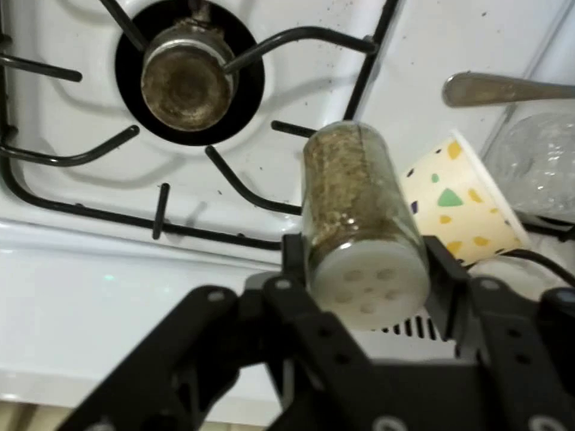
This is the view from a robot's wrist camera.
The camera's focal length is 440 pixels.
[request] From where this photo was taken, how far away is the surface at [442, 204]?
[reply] That's 10.6 inches.
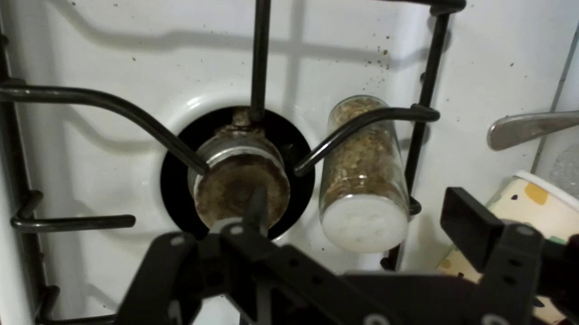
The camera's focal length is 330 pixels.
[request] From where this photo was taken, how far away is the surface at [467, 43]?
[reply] That's 8.0 inches.
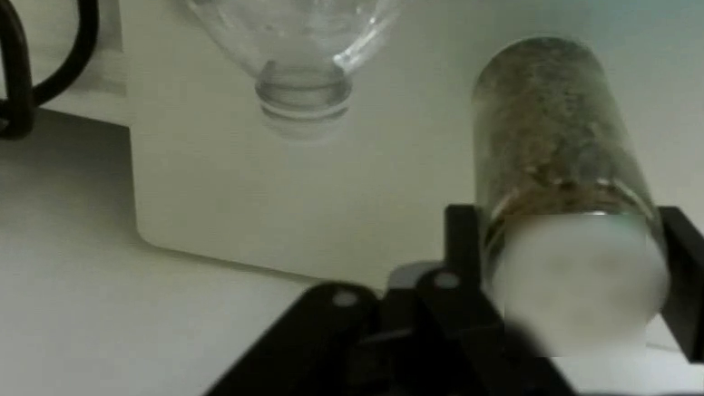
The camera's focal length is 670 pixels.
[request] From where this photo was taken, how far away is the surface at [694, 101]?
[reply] That's 8.5 inches.
